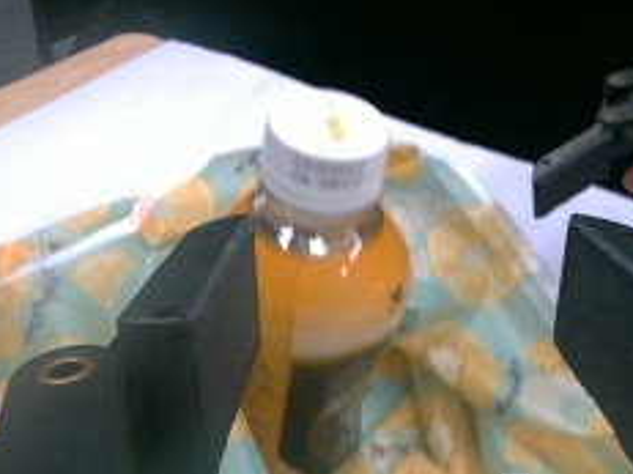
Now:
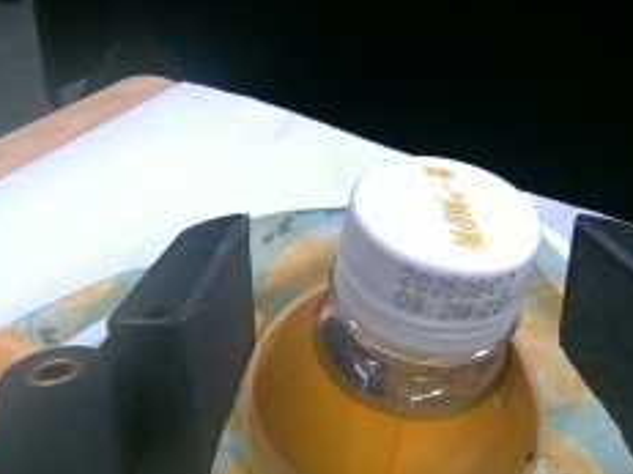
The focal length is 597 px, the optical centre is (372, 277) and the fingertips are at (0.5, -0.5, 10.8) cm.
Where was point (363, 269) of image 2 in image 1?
[275, 159]
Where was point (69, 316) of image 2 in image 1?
[74, 234]
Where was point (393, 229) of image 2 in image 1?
[291, 132]
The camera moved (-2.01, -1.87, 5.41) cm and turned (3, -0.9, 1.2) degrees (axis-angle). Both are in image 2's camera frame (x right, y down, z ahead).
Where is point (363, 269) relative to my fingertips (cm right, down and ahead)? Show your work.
Match in image 1: (275, 159)
Lens distortion: small
Without the rotation = (275, 159) rotated by (-3, 0.9, -1.2) degrees = (283, 193)
Disparity in x = 283 - 363 = -80 px
Pixels from centre = 283 - 372 = -89 px
Depth = (focal length * move right - pixels from centre * move ahead) / disparity = (597 * (-2.01) - (-89) * 5.41) / (-80) = (-1199.97 - (-481.49)) / (-80) = -718.48 / (-80) = 9.0 cm
Right of the camera = (x - centre x) * depth / focal length = (363 - 372) * 9.0 / 597 = -0.1 cm
Down from the camera = (y - centre y) * depth / focal length = (269 - 277) * 9.0 / 597 = -0.1 cm
From the fingertips = (right, down, depth) - fingertips = (-0.1, -0.1, 9.0) - (0.5, -0.5, 10.8) = (-0.6, 0.4, -1.8) cm
If I closed now, would that point be between the fingertips? yes
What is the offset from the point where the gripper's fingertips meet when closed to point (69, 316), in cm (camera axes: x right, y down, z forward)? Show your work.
Match in image 1: (74, 234)
Lens distortion: small
Without the rotation = (74, 234) rotated by (-3, 0.9, -1.2) degrees = (86, 272)
Disparity in y = 272 - 316 = -44 px
Pixels from centre = 272 - 277 = -5 px
Depth = (focal length * move down - pixels from centre * move ahead) / disparity = (597 * (-1.87) - (-5) * 5.41) / (-44) = (-1116.39 - (-27.05)) / (-44) = -1089.34 / (-44) = 24.8 cm
Right of the camera = (x - centre x) * depth / focal length = (69 - 372) * 24.8 / 597 = -12.6 cm
Down from the camera = (y - centre y) * depth / focal length = (316 - 277) * 24.8 / 597 = 1.6 cm
From the fingertips = (right, down, depth) - fingertips = (-12.6, 1.6, 24.8) - (0.5, -0.5, 10.8) = (-13.1, 2.1, 14.0) cm
If I closed now, would that point be between the fingertips? no
